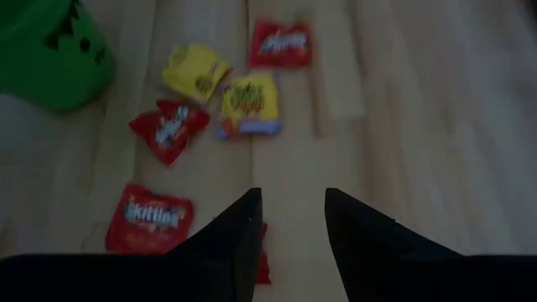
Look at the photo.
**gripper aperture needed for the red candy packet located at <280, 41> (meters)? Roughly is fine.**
Approximately 0.08m.

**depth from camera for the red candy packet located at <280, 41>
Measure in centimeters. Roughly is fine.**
About 35cm from the camera.

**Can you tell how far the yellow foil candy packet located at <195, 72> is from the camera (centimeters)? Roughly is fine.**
Close to 34cm.

